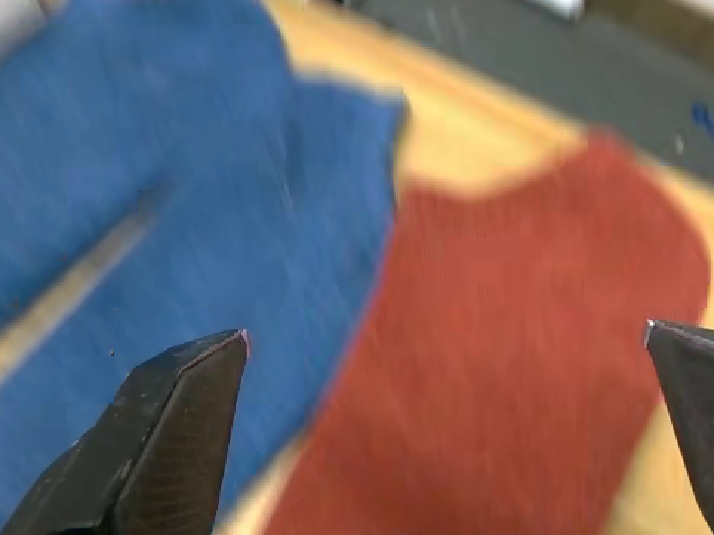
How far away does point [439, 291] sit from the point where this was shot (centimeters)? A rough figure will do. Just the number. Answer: 19
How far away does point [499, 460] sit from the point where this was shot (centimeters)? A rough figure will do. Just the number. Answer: 17
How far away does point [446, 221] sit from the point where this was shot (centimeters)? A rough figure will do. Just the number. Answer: 20
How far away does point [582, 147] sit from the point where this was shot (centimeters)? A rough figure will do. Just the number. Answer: 21
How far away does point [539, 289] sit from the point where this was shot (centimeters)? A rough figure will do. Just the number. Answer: 19
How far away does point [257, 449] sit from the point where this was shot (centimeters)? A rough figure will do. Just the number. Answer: 18
